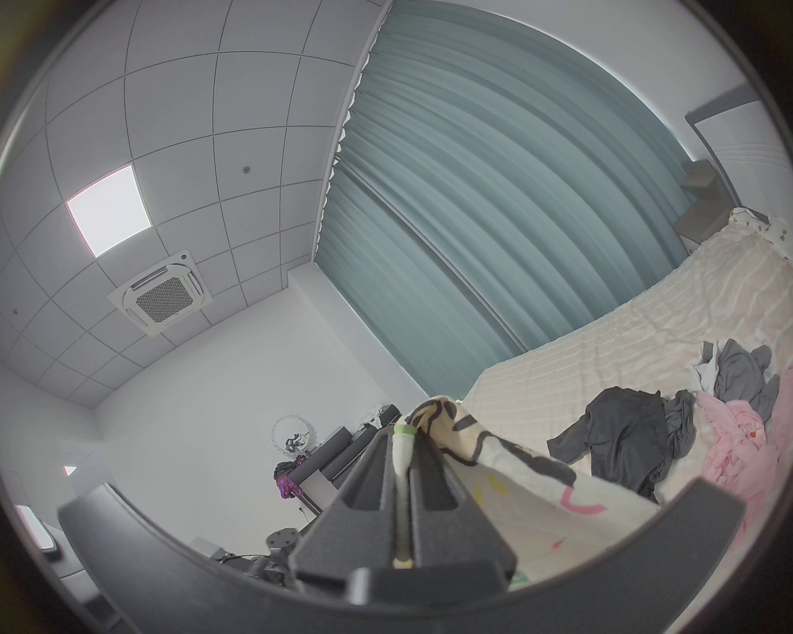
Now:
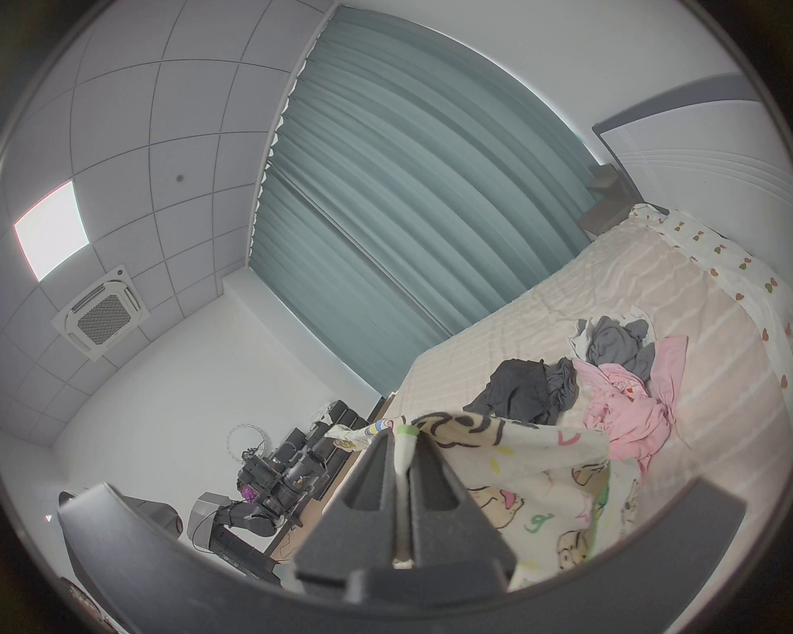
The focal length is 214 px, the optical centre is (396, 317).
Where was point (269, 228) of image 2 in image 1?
[335, 223]
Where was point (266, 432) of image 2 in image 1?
[313, 426]
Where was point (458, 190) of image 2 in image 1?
[545, 183]
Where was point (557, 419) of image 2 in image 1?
[669, 470]
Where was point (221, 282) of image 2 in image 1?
[286, 275]
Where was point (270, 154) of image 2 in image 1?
[338, 149]
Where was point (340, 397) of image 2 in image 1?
[393, 402]
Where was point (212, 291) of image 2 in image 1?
[277, 283]
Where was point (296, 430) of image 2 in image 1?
[344, 429]
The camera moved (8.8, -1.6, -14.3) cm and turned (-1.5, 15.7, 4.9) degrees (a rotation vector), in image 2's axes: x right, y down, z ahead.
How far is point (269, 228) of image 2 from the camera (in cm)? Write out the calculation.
Same point in image 1: (335, 223)
Lens distortion: too large to triangulate
Estimated depth ~ 221.8 cm
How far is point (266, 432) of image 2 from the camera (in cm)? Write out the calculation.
Same point in image 1: (313, 426)
Lens distortion: too large to triangulate
Estimated depth ~ 226.3 cm
